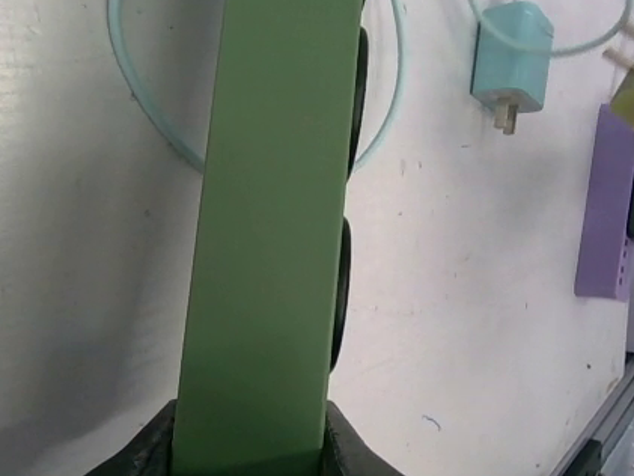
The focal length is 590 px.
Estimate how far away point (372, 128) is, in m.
0.239
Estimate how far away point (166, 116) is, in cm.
16.3
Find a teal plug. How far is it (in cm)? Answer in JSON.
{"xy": [509, 79], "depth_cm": 28.5}
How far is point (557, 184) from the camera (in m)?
0.415
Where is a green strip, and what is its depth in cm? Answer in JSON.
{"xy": [249, 433], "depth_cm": 10.9}
